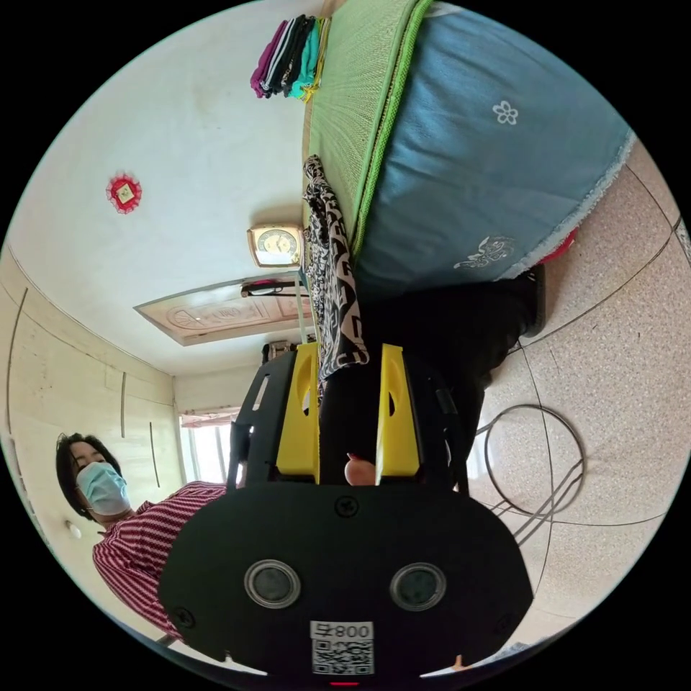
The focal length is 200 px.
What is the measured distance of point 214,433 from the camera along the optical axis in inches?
117.95

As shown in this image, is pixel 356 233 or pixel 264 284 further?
pixel 264 284

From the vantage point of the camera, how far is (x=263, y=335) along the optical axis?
245.8cm

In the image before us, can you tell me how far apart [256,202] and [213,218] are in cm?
28.8

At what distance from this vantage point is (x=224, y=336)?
2306 millimetres

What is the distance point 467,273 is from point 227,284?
178.0 centimetres

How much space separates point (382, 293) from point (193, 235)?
1.39 metres

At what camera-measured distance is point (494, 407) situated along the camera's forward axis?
25.00 inches

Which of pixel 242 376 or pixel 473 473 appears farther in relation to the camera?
pixel 242 376

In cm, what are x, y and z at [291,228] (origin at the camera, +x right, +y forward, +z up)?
(-31.6, 108.7, 77.8)

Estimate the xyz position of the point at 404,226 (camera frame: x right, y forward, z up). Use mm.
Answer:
(63, 176, 130)

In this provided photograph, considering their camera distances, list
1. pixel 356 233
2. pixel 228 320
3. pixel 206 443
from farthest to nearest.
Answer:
pixel 206 443 > pixel 228 320 > pixel 356 233

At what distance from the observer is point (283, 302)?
2.03 m

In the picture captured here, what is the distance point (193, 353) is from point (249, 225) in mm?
2260

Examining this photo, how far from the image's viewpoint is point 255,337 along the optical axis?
8.042 feet

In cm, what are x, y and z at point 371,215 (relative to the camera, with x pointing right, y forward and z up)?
(2.8, 17.2, 13.8)

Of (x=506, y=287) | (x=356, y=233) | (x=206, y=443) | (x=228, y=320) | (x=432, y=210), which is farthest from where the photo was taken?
(x=206, y=443)

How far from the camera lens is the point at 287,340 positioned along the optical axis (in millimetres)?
2725

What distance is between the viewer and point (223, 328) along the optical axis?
2.25 meters

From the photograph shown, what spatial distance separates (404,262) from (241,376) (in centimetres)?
343.5

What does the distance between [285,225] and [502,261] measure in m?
1.23

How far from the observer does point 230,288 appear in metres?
1.56

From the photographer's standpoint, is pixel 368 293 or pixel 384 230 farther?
pixel 368 293
